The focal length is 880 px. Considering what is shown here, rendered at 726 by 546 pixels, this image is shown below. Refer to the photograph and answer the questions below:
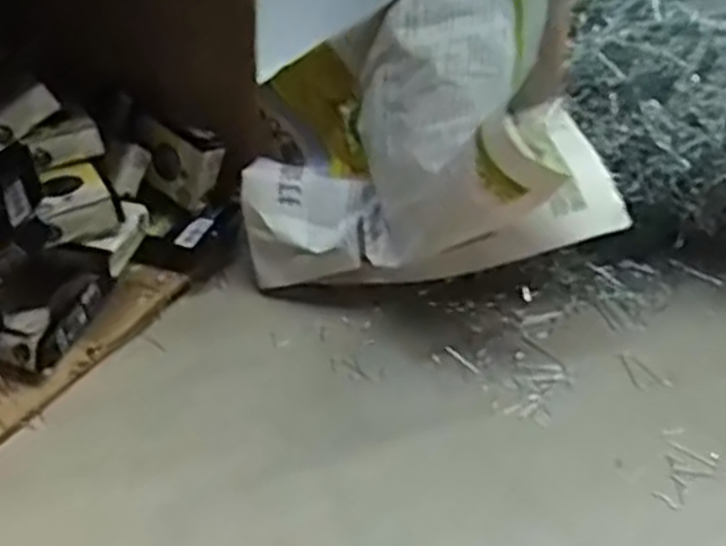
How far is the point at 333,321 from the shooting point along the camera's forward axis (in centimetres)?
57.9

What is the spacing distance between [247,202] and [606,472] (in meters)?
0.279

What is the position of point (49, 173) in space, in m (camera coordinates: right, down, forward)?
(-0.192, -0.061, 0.539)

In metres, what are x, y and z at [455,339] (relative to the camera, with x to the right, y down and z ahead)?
(0.059, 0.042, 0.564)

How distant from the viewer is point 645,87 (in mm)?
573

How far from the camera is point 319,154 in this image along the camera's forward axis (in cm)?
62.0

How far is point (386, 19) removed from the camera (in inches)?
21.33

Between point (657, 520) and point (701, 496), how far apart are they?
29mm

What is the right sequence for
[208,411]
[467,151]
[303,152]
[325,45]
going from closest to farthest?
1. [467,151]
2. [208,411]
3. [325,45]
4. [303,152]

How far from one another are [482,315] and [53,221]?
275 millimetres

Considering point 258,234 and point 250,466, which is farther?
point 258,234

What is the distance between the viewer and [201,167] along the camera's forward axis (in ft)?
1.901

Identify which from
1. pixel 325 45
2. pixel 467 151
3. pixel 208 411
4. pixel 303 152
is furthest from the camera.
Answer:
pixel 303 152

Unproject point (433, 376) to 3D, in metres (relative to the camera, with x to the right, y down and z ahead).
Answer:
(0.043, 0.063, 0.540)

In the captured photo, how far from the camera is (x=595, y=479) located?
487mm

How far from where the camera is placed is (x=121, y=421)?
0.501m

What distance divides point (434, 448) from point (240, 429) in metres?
0.112

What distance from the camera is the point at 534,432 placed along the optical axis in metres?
0.512

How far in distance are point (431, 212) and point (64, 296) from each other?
0.223 metres

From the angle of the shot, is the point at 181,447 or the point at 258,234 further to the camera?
the point at 258,234

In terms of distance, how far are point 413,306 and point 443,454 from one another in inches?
4.87

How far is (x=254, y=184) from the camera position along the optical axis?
1.901 feet

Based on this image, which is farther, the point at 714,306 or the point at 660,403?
the point at 714,306
